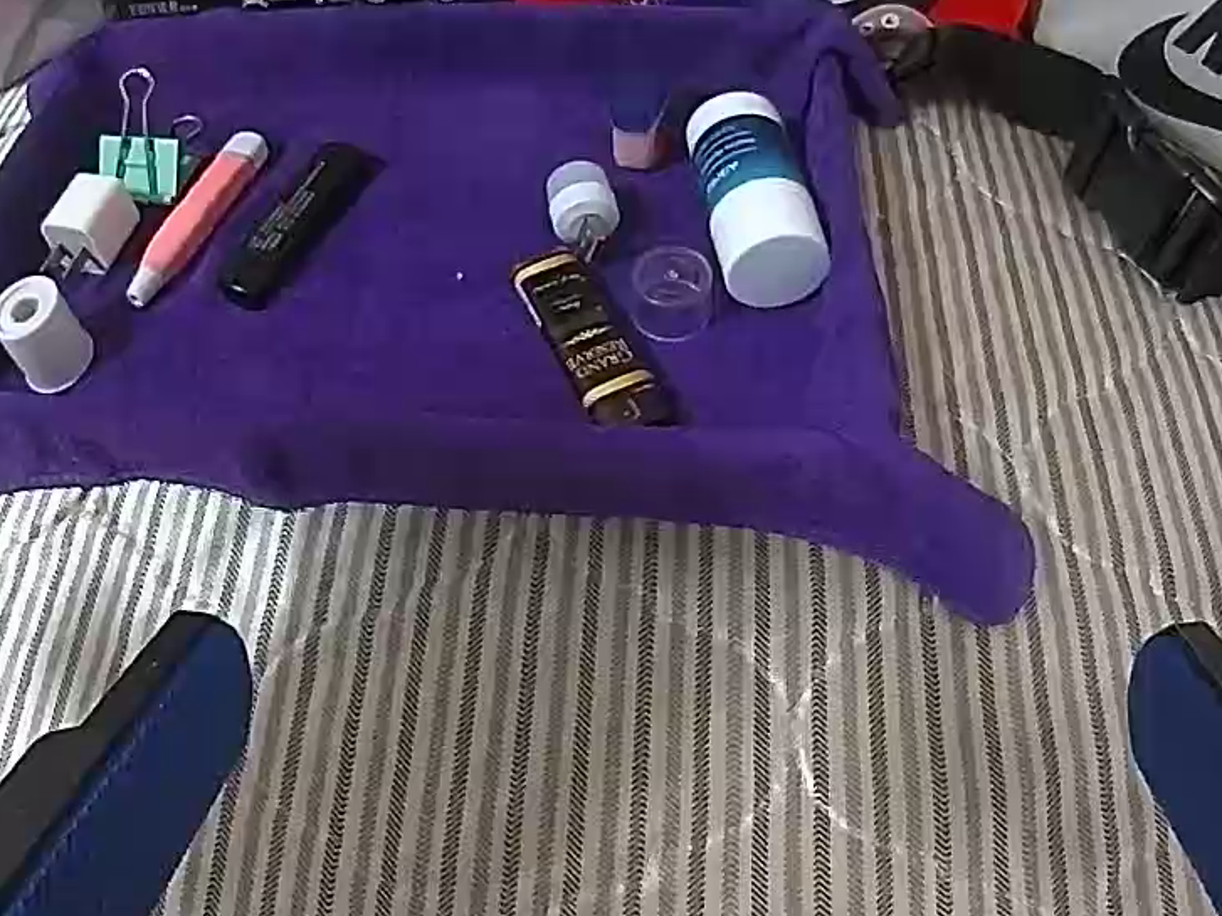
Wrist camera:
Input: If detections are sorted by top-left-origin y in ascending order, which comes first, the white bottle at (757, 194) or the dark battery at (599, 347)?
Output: The white bottle.
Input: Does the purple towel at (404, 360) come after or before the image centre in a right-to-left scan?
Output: After.
